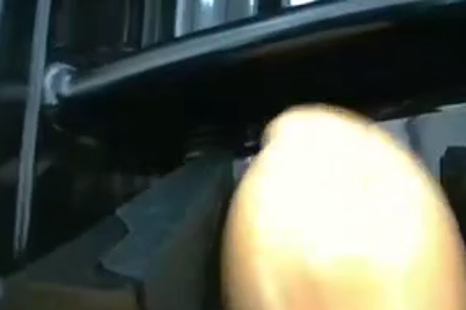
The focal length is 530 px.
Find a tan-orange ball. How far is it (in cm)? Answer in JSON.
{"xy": [339, 242], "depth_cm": 8.0}
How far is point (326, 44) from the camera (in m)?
0.093
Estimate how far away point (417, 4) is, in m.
0.089
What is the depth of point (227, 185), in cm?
9.7
